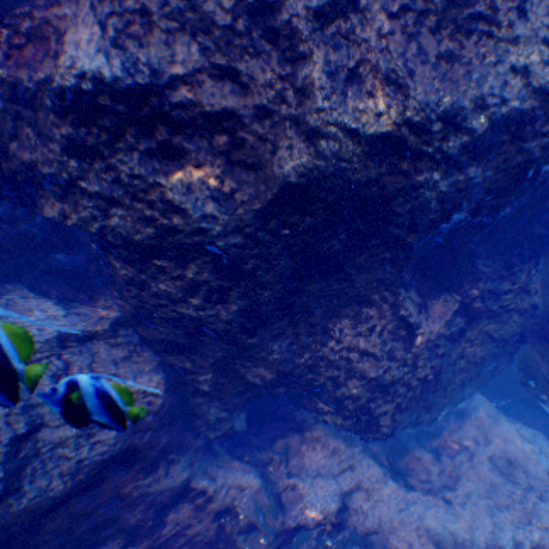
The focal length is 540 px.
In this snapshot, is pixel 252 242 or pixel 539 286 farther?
pixel 539 286

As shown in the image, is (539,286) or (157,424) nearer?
(157,424)

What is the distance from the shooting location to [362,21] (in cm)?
333

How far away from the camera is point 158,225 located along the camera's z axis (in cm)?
369

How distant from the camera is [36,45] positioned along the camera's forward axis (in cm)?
351

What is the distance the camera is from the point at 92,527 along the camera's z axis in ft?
15.5

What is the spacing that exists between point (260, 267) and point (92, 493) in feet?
7.49

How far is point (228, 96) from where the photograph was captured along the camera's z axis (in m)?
3.42

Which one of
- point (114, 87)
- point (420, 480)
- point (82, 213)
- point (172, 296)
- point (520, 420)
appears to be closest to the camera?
point (114, 87)

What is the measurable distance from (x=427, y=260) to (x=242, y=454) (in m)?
3.09

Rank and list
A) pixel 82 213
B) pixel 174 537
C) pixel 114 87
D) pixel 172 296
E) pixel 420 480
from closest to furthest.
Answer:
pixel 114 87
pixel 82 213
pixel 172 296
pixel 174 537
pixel 420 480

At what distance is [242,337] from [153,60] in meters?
2.12

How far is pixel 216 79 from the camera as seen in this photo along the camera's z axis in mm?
3409

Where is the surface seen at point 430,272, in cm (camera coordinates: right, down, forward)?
(155, -1, 518)

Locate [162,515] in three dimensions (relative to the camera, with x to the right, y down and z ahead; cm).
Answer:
(-101, 225, 515)

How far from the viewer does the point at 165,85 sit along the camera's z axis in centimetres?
331

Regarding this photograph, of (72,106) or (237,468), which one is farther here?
(237,468)

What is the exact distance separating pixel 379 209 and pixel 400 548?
4.05 m

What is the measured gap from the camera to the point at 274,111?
11.4 ft

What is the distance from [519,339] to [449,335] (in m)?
1.44

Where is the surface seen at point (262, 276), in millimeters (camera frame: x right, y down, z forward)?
(-67, 19, 4093)

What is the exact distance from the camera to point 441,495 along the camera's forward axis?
21.1 ft

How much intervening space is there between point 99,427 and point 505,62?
3.91m
